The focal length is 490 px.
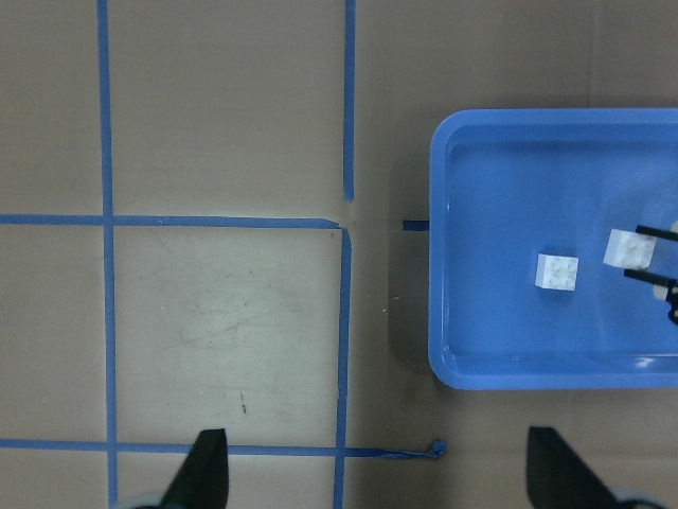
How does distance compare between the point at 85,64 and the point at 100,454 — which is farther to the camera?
the point at 100,454

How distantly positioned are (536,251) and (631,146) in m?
0.139

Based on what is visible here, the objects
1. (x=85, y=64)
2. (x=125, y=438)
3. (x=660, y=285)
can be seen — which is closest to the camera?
(x=660, y=285)

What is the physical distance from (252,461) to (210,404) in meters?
0.077

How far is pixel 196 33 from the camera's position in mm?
479

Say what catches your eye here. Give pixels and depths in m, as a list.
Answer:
- tray (497, 351): 0.509 m

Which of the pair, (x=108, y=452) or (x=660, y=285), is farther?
(x=108, y=452)

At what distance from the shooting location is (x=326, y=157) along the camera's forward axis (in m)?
0.491

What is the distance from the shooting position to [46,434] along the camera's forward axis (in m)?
0.520

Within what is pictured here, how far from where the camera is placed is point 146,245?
50.0 cm

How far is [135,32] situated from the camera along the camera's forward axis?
0.479 m

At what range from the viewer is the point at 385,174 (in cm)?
49.2

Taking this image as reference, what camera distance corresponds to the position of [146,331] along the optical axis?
0.509 meters

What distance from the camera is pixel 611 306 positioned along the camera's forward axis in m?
0.504

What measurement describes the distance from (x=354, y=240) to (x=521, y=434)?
0.271 m

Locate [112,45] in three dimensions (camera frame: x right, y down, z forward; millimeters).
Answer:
(-224, -207, 480)

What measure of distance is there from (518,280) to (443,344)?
10.2 centimetres

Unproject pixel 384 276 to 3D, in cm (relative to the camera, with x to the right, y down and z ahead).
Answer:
(4.3, 2.0, 50.2)
